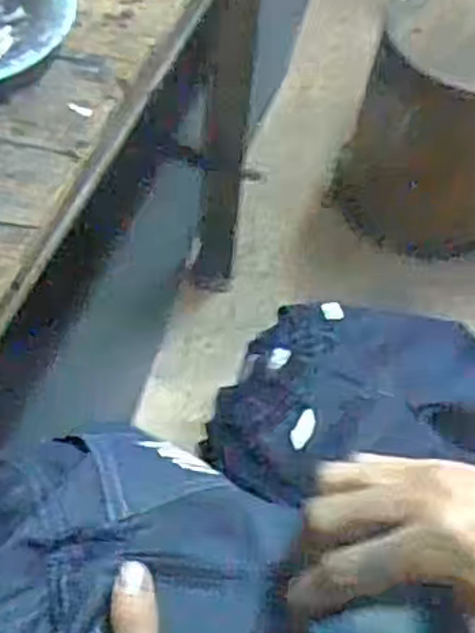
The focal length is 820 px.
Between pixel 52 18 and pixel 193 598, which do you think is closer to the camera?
pixel 193 598

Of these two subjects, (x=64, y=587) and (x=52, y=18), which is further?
(x=52, y=18)

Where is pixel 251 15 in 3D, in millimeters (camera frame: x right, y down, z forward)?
(23, -671, 1900)

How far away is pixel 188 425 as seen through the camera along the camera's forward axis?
1.404m

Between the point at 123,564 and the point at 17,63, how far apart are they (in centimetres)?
44.6

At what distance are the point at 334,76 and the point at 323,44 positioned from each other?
9.2 centimetres

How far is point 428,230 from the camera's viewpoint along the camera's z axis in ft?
6.310

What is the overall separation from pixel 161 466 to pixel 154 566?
0.073m

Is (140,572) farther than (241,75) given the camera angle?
No

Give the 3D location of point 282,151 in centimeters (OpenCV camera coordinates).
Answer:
(10.3, -40.3, 207.6)

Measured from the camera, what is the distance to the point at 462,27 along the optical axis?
1.537 m

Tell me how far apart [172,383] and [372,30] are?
1.174 meters

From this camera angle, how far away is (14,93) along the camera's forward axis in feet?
2.169

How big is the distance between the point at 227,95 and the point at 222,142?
10.4 cm

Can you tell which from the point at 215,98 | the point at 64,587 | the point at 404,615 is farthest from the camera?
the point at 215,98

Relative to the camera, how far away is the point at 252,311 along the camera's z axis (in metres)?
1.815

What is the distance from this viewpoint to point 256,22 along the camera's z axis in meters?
1.923

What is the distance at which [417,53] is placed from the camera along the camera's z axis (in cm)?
154.5

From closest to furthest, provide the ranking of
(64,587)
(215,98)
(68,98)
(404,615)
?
1. (404,615)
2. (64,587)
3. (68,98)
4. (215,98)

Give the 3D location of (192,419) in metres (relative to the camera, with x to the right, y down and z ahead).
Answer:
(-0.080, 0.180, 1.403)

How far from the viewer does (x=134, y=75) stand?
71.3 centimetres

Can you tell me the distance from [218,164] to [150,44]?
1241 mm

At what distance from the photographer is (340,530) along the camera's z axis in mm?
349
